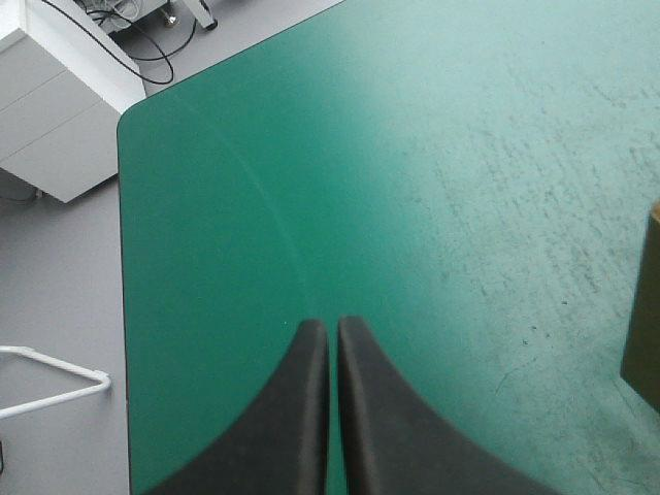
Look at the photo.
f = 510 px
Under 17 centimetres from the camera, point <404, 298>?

no

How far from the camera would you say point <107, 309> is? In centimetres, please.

170.1

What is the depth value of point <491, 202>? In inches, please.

17.2

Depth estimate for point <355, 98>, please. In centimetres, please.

53.8

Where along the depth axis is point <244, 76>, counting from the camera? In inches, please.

24.1

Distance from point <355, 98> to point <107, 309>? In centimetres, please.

144.7

